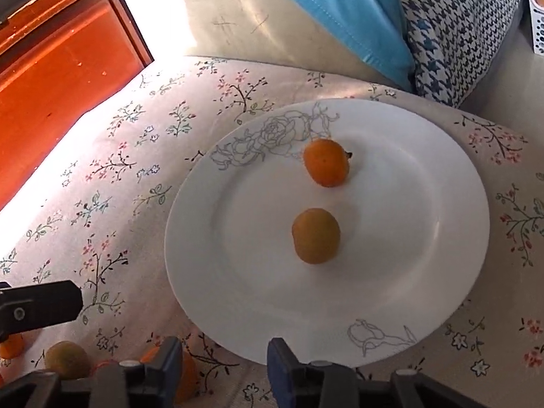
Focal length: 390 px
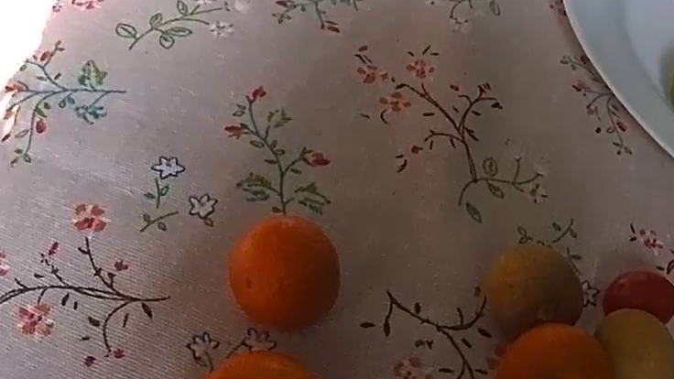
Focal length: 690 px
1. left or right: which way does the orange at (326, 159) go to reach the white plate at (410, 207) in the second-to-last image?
right
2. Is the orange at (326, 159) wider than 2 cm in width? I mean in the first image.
yes
